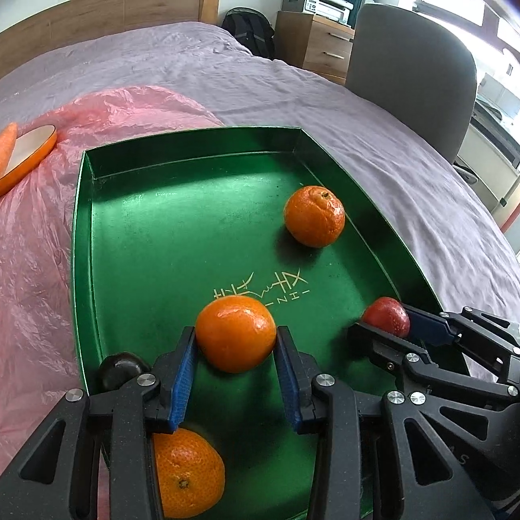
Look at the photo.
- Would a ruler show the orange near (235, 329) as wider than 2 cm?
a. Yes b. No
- a
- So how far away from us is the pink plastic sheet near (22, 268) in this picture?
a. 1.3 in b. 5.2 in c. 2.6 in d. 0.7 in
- b
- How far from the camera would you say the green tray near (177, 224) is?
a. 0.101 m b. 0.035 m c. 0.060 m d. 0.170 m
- d
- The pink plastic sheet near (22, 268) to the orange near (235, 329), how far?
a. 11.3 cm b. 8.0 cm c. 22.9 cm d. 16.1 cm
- d
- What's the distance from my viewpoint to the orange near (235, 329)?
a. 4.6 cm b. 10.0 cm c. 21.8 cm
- b
